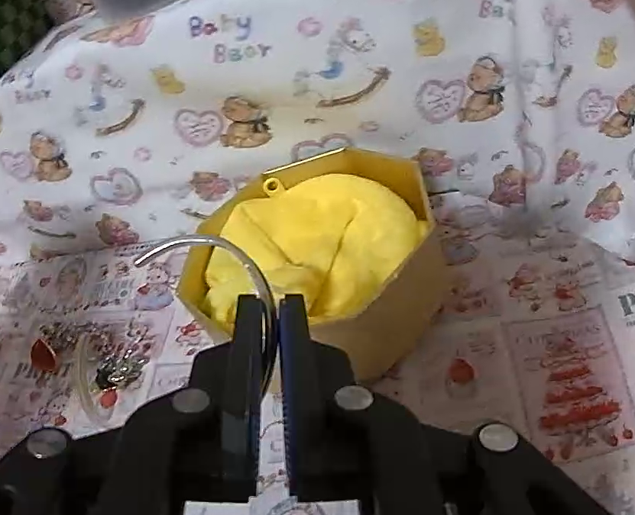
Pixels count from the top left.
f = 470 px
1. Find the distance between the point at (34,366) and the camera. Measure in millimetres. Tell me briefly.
The distance from the camera to the point at (34,366) is 250 millimetres.
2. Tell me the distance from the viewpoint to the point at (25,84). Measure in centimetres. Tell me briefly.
From the viewpoint of this photo, the point at (25,84) is 21.5 centimetres away.
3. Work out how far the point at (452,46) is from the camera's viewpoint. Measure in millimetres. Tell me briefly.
Looking through the camera, the point at (452,46) is about 201 millimetres away.
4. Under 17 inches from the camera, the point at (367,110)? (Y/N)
Y
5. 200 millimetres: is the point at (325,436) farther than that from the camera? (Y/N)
N
